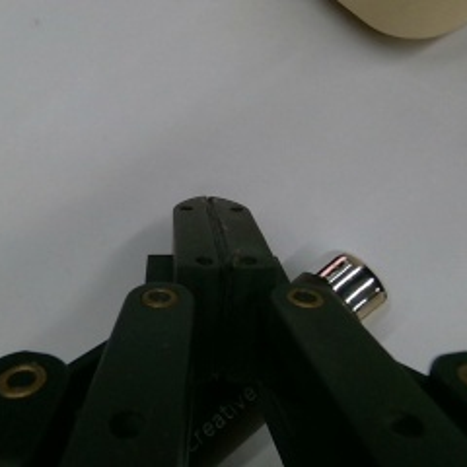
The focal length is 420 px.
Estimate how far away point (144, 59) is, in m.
0.14
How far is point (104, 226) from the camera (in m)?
0.12
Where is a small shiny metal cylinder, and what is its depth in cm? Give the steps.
Pixel: (353, 285)
Edge pixels: (333, 259), (376, 307)
Apparent span = √((376 − 333)² + (307 − 259)²) = 64 px
True span ≈ 1.5 cm
Depth = focal length × true span ÷ apparent span = 420 × 1.5 ÷ 64 = 9.8 cm
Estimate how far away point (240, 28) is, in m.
0.14
